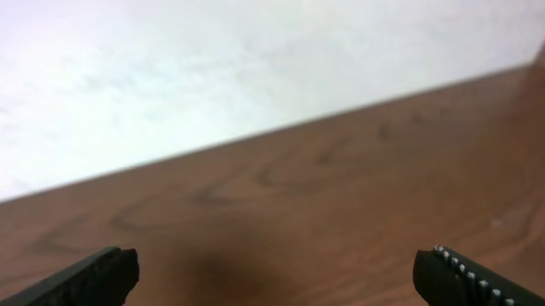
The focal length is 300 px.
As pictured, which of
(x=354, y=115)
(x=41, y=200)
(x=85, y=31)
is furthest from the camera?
(x=354, y=115)

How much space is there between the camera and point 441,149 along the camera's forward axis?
51.2 cm

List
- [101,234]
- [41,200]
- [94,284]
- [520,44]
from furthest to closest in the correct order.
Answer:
[520,44] > [41,200] > [101,234] > [94,284]

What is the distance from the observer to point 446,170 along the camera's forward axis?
0.47m

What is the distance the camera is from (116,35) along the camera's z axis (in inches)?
13.79

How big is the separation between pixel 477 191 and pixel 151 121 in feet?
1.61

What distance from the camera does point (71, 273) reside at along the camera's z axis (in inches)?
2.95

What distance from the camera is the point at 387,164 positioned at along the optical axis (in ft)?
1.59

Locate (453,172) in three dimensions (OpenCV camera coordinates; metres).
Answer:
(0.289, 0.030, 0.472)

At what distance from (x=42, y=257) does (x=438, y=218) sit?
50.8 cm

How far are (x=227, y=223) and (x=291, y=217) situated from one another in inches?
3.43

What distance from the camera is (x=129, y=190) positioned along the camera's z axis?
17.38 inches

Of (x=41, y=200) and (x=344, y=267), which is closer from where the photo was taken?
(x=344, y=267)

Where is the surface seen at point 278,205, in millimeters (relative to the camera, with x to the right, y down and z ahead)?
(9, 73, 421)

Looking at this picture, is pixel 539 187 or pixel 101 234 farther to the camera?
pixel 539 187

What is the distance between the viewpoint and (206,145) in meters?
0.50

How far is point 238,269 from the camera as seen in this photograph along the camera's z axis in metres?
0.35

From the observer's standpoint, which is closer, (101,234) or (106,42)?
(106,42)

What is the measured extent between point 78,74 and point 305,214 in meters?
0.33

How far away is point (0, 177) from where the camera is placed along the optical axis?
39.8 cm

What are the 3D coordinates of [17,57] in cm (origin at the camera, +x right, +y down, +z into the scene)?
(-27.2, -10.2, 32.6)

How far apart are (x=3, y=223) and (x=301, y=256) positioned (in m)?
0.39

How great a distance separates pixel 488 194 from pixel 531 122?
259 mm
